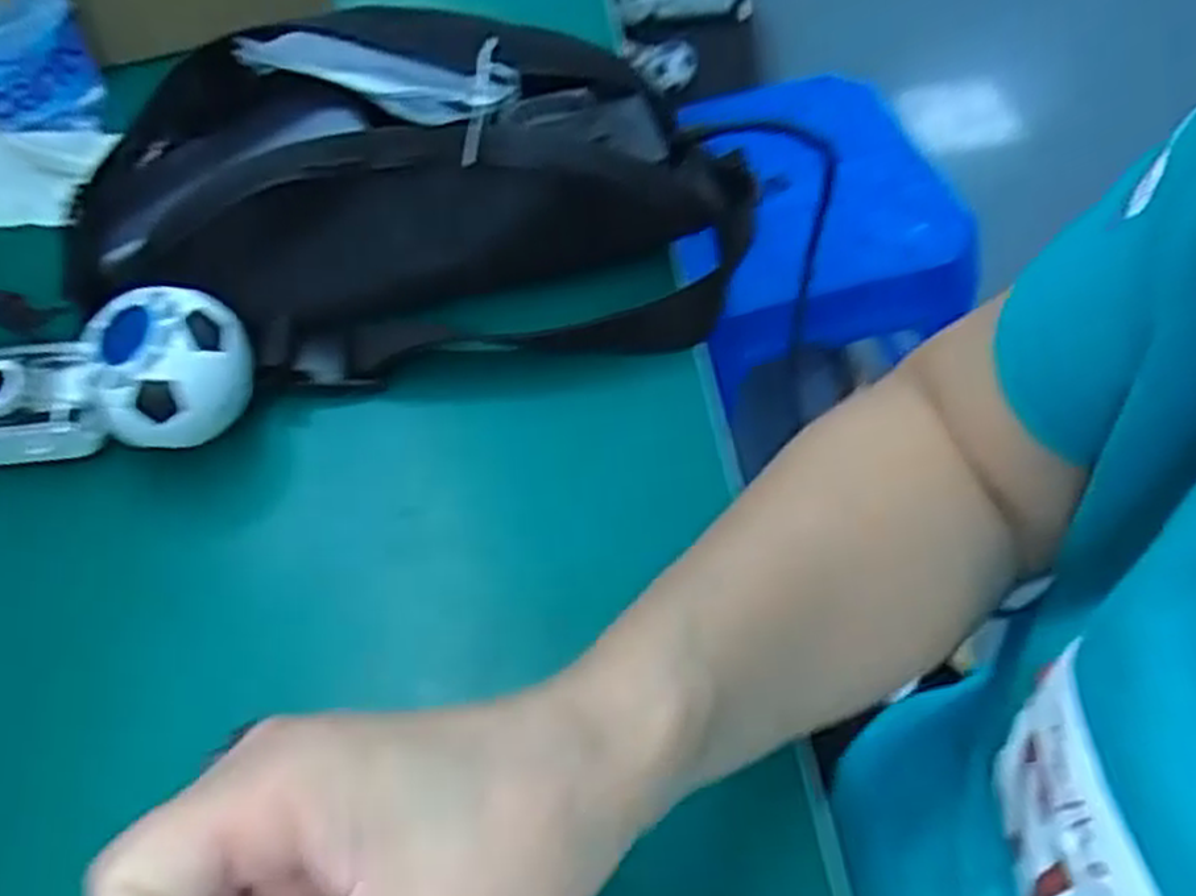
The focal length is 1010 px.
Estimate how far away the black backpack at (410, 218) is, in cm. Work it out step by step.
Edges: (75, 196), (758, 196)
True size: about 29.7 cm
Size in pixels = 758 - 75 = 683 px
Depth = focal length * true size / size in pixels = 1010 * 29.7 / 683 = 43.9 cm
